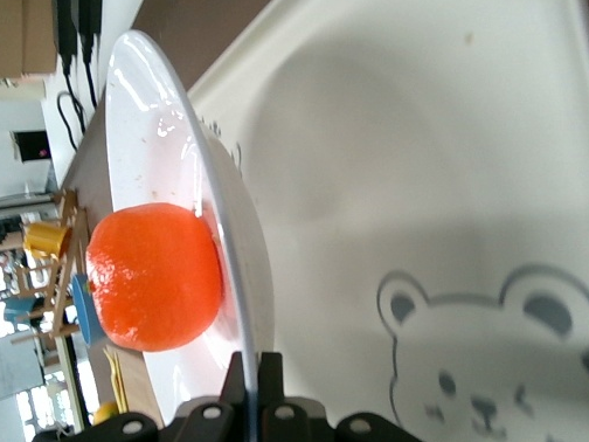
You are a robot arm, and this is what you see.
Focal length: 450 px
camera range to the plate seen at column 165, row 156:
23.2 cm.
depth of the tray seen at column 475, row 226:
16.7 cm.
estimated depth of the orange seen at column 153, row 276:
19.2 cm.
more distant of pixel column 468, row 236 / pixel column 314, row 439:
Pixel column 468, row 236.
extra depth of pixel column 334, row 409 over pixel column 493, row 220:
10.1 cm.
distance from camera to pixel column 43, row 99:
108.8 cm.
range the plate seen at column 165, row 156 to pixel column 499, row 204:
15.9 cm.
